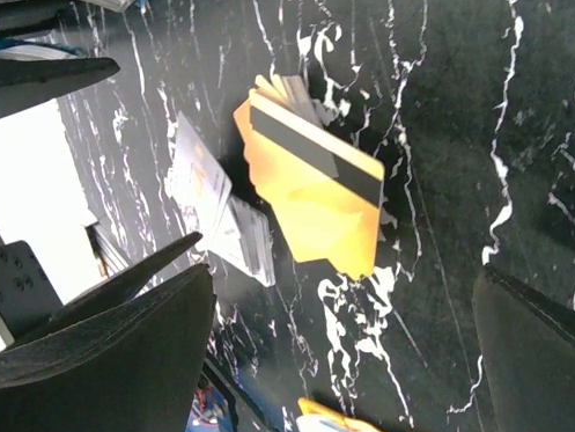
pixel (399, 182) further from lens than pixel (137, 4)
Return JSON.
=> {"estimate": false}
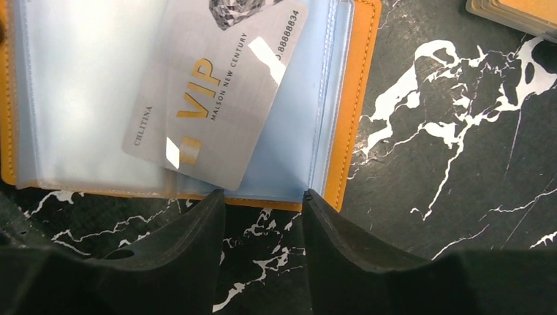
pixel (150, 86) further from lens than pixel (516, 175)
Return JSON.
=> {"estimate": false}
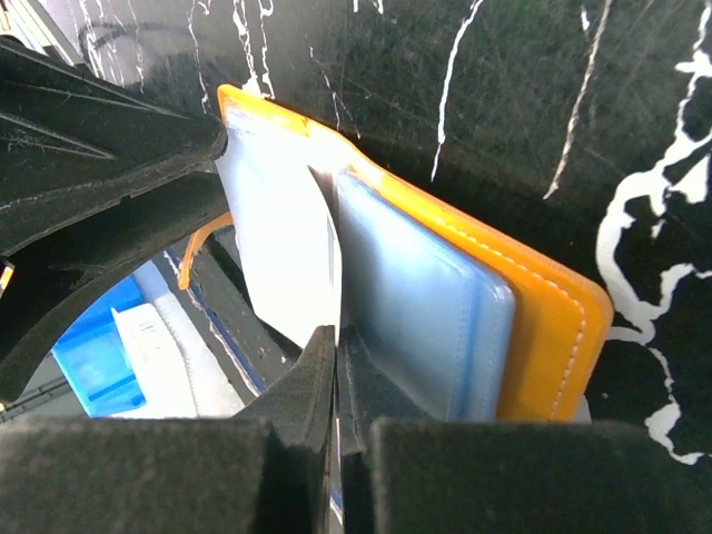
pixel (215, 38) further from lens than pixel (581, 386)
Return JSON.
=> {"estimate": true}
